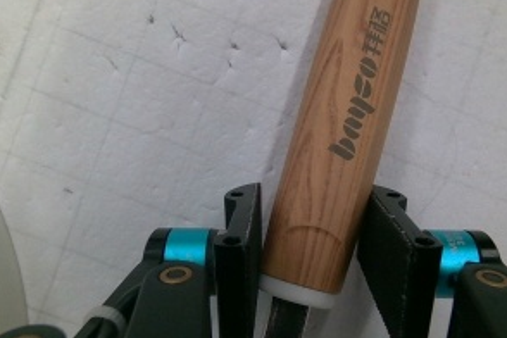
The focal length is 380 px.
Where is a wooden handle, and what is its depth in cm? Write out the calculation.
Pixel: (345, 112)
Opposite edges: (298, 122), (381, 145)
Span in pixels = √((381 − 298)² + (145 − 122)²) = 86 px
Real span ≈ 1.9 cm
Distance = focal length × real span / span in pixels = 380 × 1.9 / 86 = 8.4 cm
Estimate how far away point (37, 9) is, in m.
0.11
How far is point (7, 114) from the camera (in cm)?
10.6
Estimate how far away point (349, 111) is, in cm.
7.9
